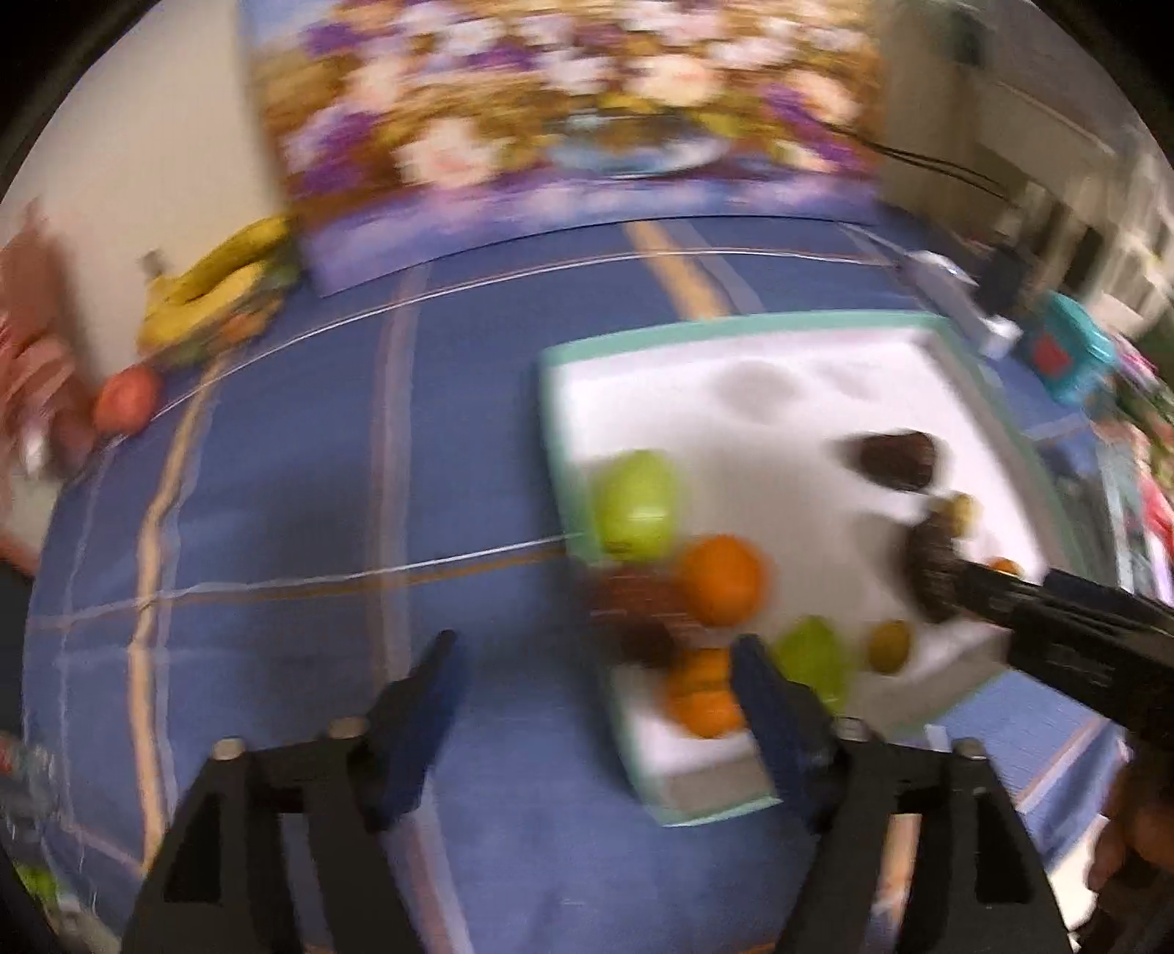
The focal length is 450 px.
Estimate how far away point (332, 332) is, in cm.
31.3
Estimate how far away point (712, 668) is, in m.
0.17
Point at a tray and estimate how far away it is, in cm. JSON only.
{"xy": [752, 405], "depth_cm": 25.5}
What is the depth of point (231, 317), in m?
0.30
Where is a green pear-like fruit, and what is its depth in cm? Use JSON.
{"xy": [637, 494], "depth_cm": 19.5}
